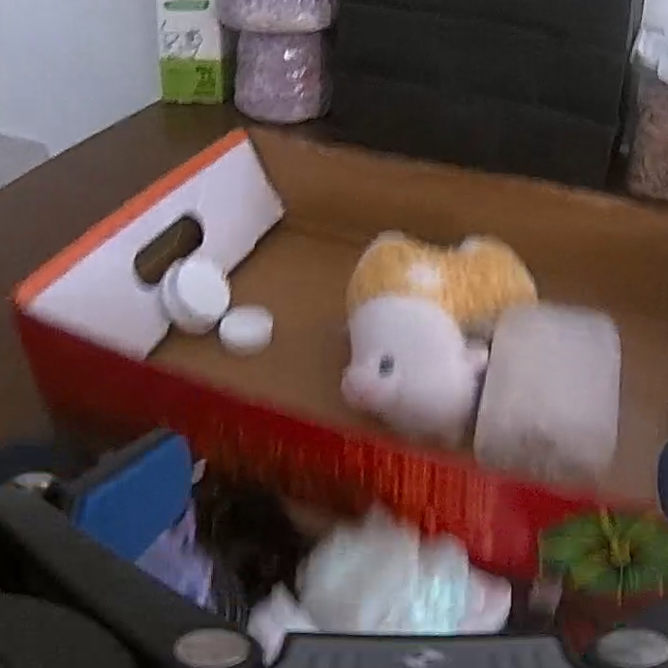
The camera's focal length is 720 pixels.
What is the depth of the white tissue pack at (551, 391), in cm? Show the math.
Physical span ≈ 6.3 cm
Endpoints: (483, 383), (618, 400)
Span in the image = sqrt((618 - 483)^2 + (400 - 383)^2) = 136 px
Depth = focal length * physical span / span in the image = 720 * 6.3 / 136 = 33.4 cm
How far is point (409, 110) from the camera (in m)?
0.625
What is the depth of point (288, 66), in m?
0.663
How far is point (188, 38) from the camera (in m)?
0.693
